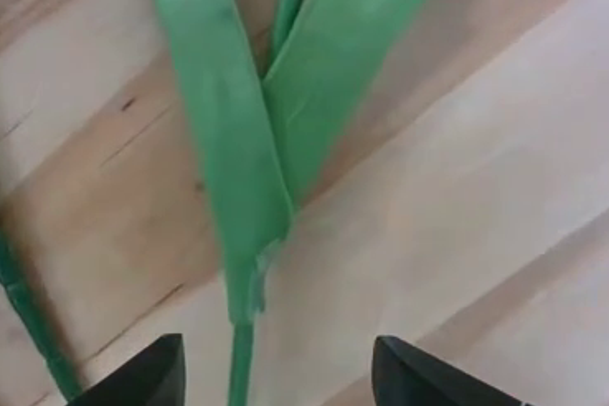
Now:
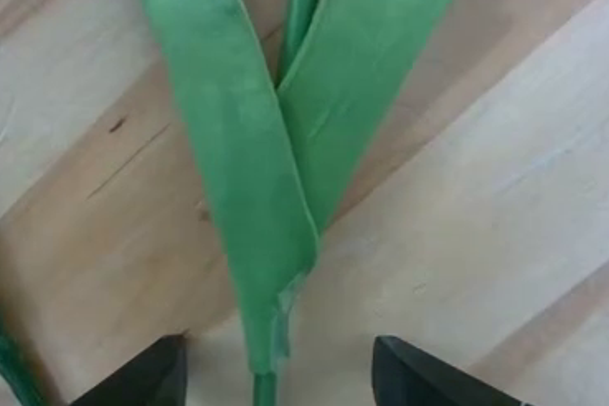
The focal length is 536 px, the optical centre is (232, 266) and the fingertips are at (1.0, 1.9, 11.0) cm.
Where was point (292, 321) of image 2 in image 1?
[268, 280]
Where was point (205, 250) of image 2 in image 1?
[199, 215]
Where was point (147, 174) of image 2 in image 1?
[151, 147]
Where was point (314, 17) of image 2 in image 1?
[294, 24]
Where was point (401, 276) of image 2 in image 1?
[373, 248]
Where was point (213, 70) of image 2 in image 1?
[209, 61]
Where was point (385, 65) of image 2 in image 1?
[355, 65]
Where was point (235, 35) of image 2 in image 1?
[228, 33]
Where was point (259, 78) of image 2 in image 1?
[247, 71]
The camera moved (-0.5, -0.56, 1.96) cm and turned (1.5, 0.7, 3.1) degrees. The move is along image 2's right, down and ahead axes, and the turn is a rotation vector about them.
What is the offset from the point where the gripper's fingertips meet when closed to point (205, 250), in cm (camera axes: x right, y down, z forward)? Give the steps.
Same point in image 1: (199, 215)
Lens distortion: small
With the camera's turn undone = (199, 215) rotated by (-1.5, -0.7, -3.1) degrees = (190, 231)
Disparity in y = 231 - 250 = -19 px
Pixels from centre = 231 - 266 = -35 px
Depth = (focal length * move down - pixels from centre * move ahead) / disparity = (536 * (-0.56) - (-35) * 1.96) / (-19) = (-300.16 - (-68.6)) / (-19) = -231.56 / (-19) = 12.2 cm
Right of the camera = (x - centre x) * depth / focal length = (205 - 232) * 12.2 / 536 = -0.6 cm
Down from the camera = (y - centre y) * depth / focal length = (250 - 266) * 12.2 / 536 = -0.4 cm
From the fingertips = (right, down, depth) - fingertips = (-0.6, -0.4, 12.2) - (1.0, 1.9, 11.0) = (-1.6, -2.3, 1.2) cm
Between the fingers? no
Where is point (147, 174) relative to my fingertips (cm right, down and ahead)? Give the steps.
Same point in image 1: (151, 147)
Lens distortion: small
With the camera's turn undone = (151, 147) rotated by (-1.5, -0.7, -3.1) degrees = (139, 166)
Disparity in x = 139 - 147 = -8 px, too small to triangulate
Depth by eye ≈ 12.0 cm
Right of the camera = (x - centre x) * depth / focal length = (147 - 232) * 12.0 / 536 = -1.9 cm
Down from the camera = (y - centre y) * depth / focal length = (174 - 266) * 12.0 / 536 = -2.1 cm
From the fingertips = (right, down, depth) - fingertips = (-1.9, -2.1, 12.0) - (1.0, 1.9, 11.0) = (-2.9, -4.0, 1.0) cm
Between the fingers? no
